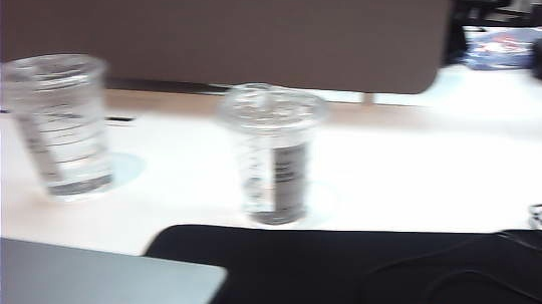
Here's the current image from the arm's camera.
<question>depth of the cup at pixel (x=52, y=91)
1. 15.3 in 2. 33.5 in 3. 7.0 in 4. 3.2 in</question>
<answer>1.</answer>
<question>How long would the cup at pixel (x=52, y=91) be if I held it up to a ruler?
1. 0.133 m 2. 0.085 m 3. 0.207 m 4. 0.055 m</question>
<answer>1.</answer>
